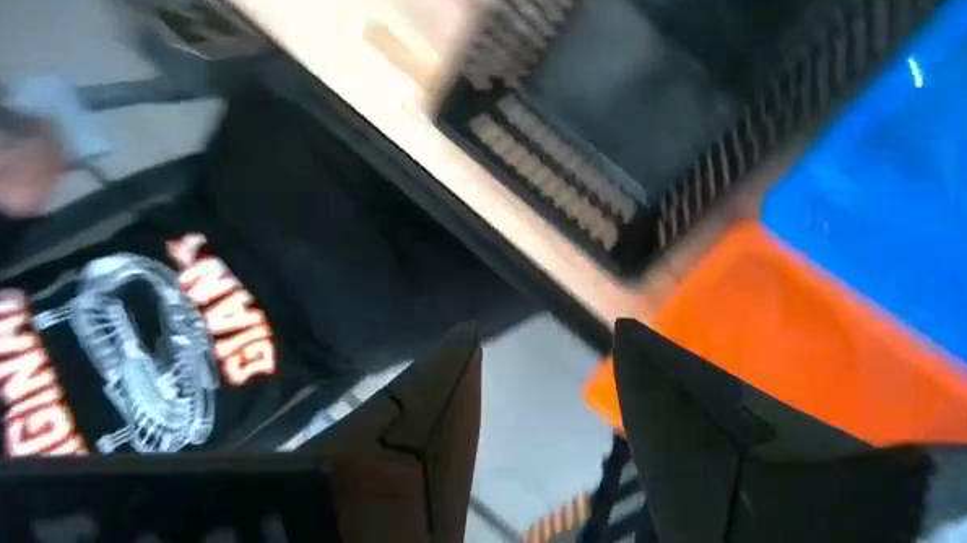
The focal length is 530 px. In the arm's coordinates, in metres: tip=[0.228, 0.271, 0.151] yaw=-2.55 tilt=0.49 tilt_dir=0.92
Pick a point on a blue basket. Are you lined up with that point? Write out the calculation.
Blue basket: at (899, 171)
Going straight down, the gripper lands at: (690, 137)
Offset right in the image: about 0.080 m
Offset up in the image: about -0.002 m
Image right, in the arm's axes = (cos(yaw), sin(yaw)) = (cos(-2.55), sin(-2.55)) = (-0.830, -0.558)
Image up, in the arm's axes = (-sin(yaw), cos(yaw)) = (0.558, -0.830)
Move = offset right * image right + offset up * image up = 0.080 * (-0.830, -0.558) + (-0.002) * (0.558, -0.830) = (-0.068, -0.043) m
New position = tip + move = (0.228, 0.271) + (-0.068, -0.043) = (0.160, 0.228) m
Length of the move = sqrt((-0.068)^2 + (-0.043)^2) = 0.080 m
Lined up (within 0.02 m)? 0.080 >= 0.02, so no
